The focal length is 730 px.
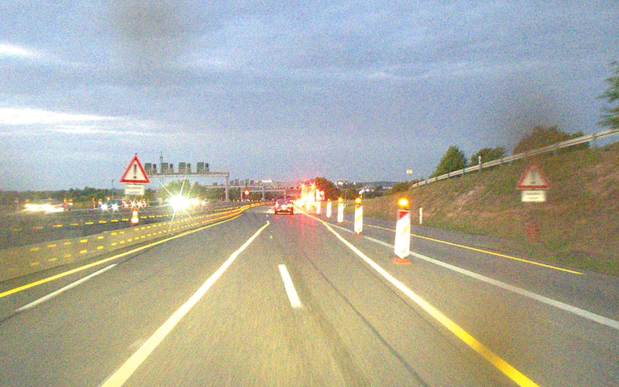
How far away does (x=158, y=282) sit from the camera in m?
12.9

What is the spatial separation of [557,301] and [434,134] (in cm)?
747

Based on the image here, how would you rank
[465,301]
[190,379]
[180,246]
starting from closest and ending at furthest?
[190,379], [465,301], [180,246]

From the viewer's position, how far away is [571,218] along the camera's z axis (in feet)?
98.5

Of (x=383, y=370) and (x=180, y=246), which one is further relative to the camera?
(x=180, y=246)

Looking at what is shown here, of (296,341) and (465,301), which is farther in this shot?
(465,301)

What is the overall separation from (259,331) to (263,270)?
6.82 meters

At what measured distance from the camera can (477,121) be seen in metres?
26.1

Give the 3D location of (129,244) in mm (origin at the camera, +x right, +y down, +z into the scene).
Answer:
(-5489, 1471, 22151)

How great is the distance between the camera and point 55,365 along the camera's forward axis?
6.49 m

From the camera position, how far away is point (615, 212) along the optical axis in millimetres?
25391

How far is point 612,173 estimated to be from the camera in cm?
3085

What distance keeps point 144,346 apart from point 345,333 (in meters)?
2.25

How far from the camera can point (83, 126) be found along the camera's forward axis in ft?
88.0

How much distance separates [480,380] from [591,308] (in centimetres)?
495

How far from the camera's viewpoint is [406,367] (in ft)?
21.7

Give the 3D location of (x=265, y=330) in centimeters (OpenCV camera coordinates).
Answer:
(-51, 150, 832)

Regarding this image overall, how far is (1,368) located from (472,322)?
18.1 feet

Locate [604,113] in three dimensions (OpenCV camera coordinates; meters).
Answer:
(10.11, -2.60, 25.04)

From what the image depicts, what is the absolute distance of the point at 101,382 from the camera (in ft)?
19.7

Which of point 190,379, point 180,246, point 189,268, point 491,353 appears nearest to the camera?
point 190,379

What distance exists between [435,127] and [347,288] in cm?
666

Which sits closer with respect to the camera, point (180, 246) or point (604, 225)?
point (180, 246)
